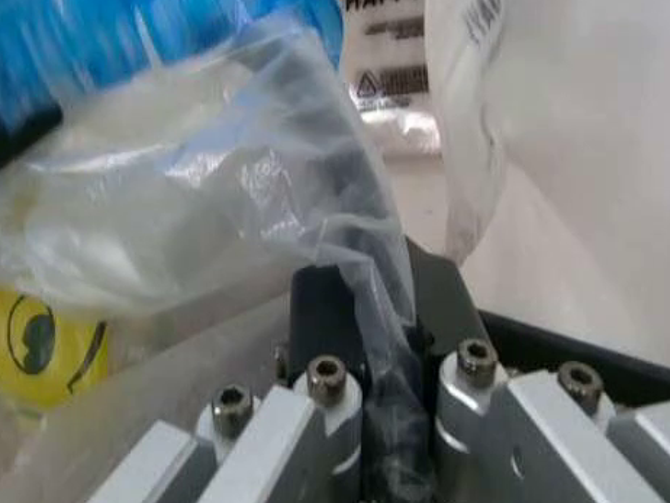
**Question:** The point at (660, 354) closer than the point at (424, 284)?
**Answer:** No.

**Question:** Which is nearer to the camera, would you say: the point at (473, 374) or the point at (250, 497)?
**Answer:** point at (250, 497)

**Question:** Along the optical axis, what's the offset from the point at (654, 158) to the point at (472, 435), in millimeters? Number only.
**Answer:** -286

